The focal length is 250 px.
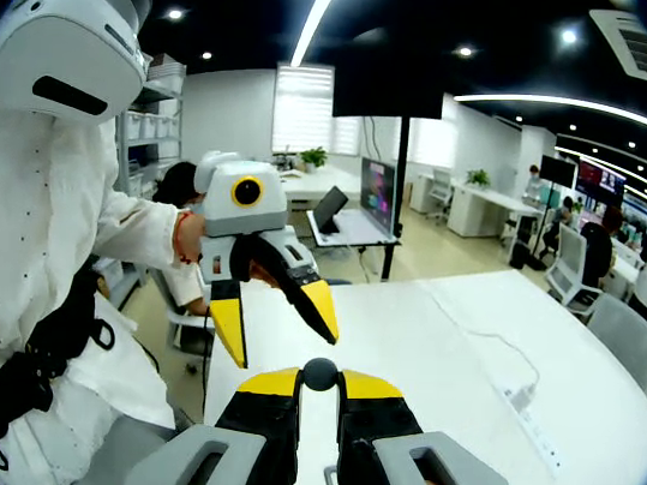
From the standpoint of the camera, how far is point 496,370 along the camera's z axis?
1.434 ft

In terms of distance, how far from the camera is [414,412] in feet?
1.188

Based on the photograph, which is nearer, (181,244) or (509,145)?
(181,244)

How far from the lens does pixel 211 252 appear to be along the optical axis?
0.651ft

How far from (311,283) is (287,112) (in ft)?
15.178

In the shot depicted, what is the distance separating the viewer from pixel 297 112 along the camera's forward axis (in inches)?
163.61

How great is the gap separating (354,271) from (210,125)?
11.660ft

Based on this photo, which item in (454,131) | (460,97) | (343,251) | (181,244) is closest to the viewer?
(181,244)

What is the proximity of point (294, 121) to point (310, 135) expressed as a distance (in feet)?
1.244

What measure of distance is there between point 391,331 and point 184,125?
4695 mm

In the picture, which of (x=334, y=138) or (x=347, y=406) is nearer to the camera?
(x=347, y=406)

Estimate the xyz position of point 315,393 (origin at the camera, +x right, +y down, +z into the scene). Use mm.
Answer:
(-13, 270, 401)

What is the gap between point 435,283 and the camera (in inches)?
31.11

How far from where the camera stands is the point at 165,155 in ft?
8.125

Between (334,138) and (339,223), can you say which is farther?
(334,138)

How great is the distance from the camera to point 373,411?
70 millimetres

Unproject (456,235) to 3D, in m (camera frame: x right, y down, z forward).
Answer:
(2.157, -0.116, 3.730)

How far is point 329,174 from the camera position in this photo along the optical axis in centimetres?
300.0

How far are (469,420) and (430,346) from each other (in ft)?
0.709

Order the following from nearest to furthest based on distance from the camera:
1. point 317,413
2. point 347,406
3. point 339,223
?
point 347,406
point 317,413
point 339,223

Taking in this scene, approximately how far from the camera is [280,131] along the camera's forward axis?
422.5 cm

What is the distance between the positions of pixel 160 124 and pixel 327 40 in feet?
8.775

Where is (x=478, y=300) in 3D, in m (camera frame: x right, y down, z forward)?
(0.507, 0.186, 0.707)
